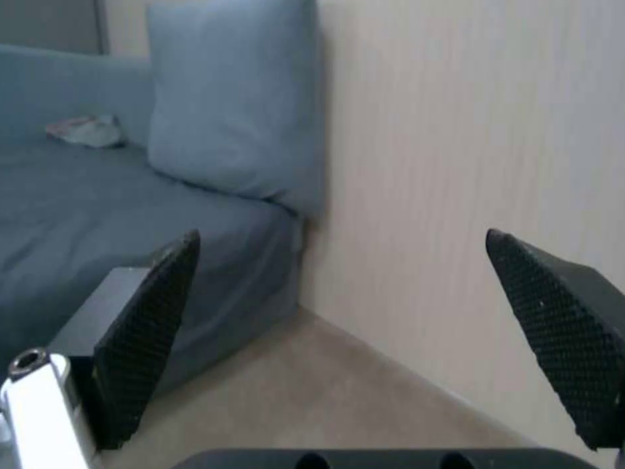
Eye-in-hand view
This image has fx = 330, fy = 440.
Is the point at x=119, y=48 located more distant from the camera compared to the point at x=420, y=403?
Yes.
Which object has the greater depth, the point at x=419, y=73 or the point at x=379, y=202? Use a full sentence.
Between the point at x=419, y=73 and the point at x=379, y=202, the one lying at greater depth is the point at x=379, y=202.
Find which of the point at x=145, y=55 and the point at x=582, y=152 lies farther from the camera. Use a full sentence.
Between the point at x=145, y=55 and the point at x=582, y=152, the one lying at greater depth is the point at x=145, y=55.
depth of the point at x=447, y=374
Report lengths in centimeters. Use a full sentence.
Along the camera's viewing axis, the point at x=447, y=374 is 85.0 cm out.
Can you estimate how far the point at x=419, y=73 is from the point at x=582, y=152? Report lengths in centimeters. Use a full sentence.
A straight line from the point at x=582, y=152 to the point at x=419, y=73 would be 32.7 cm long.
